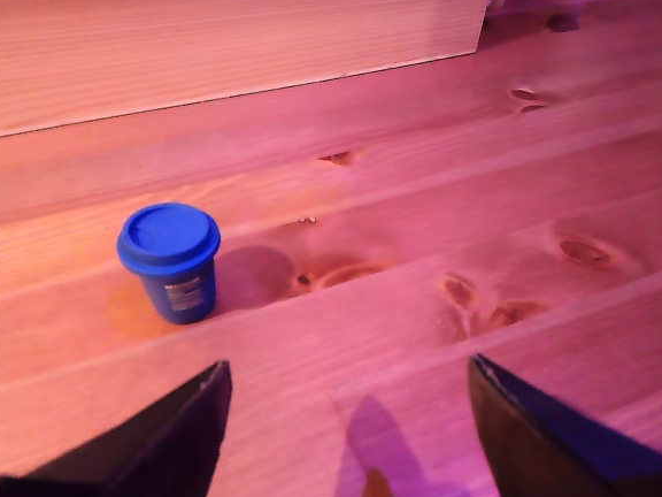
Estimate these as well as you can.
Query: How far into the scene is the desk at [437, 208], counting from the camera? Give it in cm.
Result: 26.8 centimeters, roughly.
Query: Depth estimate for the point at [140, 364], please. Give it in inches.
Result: I'd estimate 7.7 inches.
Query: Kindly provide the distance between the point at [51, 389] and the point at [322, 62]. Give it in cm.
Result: 25.7 centimeters or so.
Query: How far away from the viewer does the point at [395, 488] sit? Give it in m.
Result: About 0.166 meters.
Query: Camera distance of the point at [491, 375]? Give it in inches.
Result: Somewhere near 4.4 inches.
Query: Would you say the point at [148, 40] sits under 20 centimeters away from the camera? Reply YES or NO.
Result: NO
